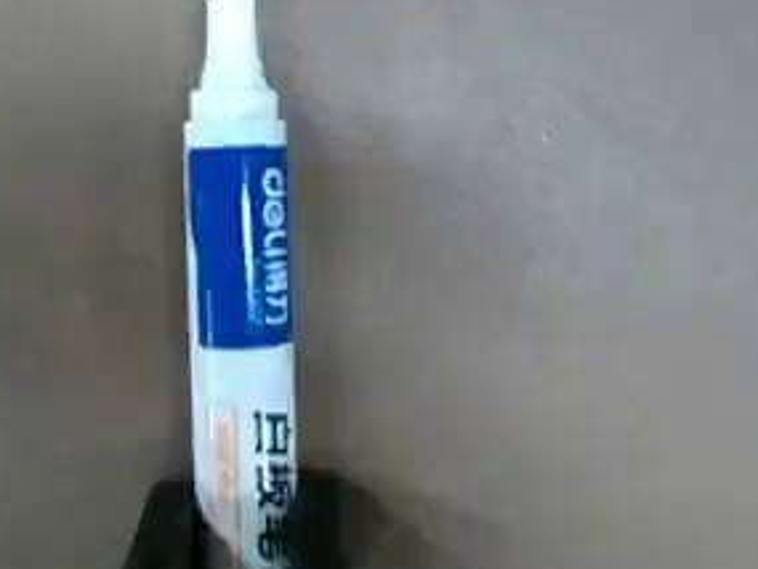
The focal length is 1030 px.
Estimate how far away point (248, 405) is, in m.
0.138
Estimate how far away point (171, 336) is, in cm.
15.5
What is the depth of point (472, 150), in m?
0.155
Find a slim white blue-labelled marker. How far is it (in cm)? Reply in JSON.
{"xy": [235, 134], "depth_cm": 13.8}
